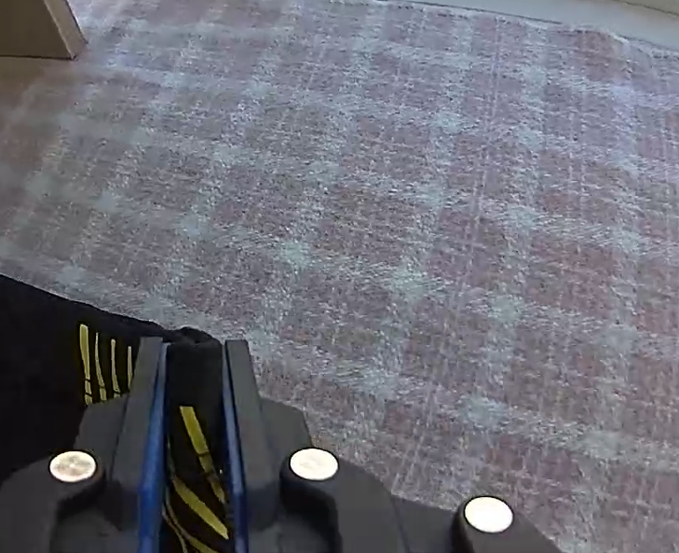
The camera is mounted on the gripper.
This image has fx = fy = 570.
<question>the depth at the spot at pixel (566, 170)?
A: 4 inches
B: 8 inches
C: 1 inch
D: 2 inches</question>
<answer>B</answer>
<question>Give me the range from the camera to the spot at pixel (578, 325).
A: 13 inches
B: 4 inches
C: 7 inches
D: 2 inches</question>
<answer>C</answer>
<question>At what distance from the camera does the spot at pixel (647, 463) appear?
A: 4 inches
B: 7 inches</question>
<answer>B</answer>
<question>What's the distance to the spot at pixel (563, 149) from the camera position?
A: 9 inches
B: 14 inches</question>
<answer>A</answer>
